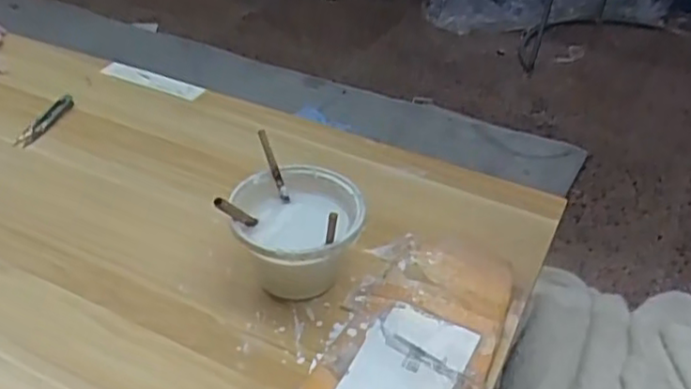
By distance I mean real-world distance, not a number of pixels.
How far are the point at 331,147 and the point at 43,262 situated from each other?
0.312 meters

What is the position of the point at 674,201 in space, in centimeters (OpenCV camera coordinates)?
(88.5, 1.9, 183.3)

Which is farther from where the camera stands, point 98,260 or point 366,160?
point 366,160

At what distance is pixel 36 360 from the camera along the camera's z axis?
1.710 feet

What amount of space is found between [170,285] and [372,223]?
0.650ft

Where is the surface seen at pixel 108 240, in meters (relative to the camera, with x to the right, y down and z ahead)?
(-0.218, 0.042, 0.628)

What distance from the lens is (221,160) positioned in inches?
29.02

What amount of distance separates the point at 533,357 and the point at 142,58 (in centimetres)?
195.2

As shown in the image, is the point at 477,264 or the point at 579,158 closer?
the point at 477,264

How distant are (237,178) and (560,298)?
0.408 m

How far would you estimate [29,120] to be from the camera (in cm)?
75.9

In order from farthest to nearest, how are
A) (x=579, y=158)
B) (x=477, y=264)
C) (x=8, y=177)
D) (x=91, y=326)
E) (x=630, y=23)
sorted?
(x=630, y=23)
(x=579, y=158)
(x=8, y=177)
(x=477, y=264)
(x=91, y=326)

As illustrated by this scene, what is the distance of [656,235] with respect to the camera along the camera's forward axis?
1.737 meters

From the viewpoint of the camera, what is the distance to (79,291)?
1.899ft

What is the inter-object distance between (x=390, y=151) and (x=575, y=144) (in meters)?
1.459

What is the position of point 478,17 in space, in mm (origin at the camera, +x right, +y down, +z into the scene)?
(491, -654, 2518)

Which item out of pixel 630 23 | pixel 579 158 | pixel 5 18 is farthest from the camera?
pixel 630 23

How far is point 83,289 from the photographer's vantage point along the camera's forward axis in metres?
0.580

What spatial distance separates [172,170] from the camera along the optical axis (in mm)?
709

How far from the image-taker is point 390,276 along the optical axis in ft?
1.987

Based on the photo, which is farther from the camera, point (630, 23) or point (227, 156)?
point (630, 23)

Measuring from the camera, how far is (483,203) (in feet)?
2.303

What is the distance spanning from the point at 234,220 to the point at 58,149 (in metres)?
0.292
